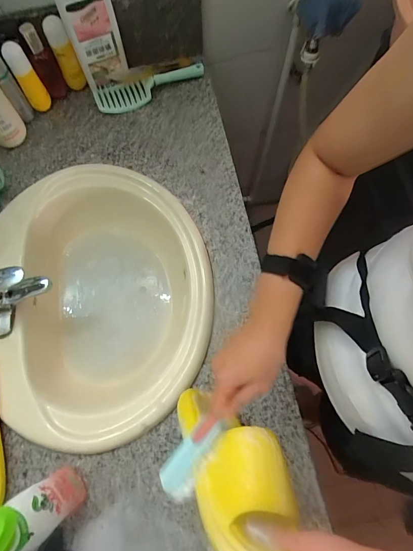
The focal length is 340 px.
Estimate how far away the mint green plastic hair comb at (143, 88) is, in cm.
76.2
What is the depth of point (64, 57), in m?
0.718
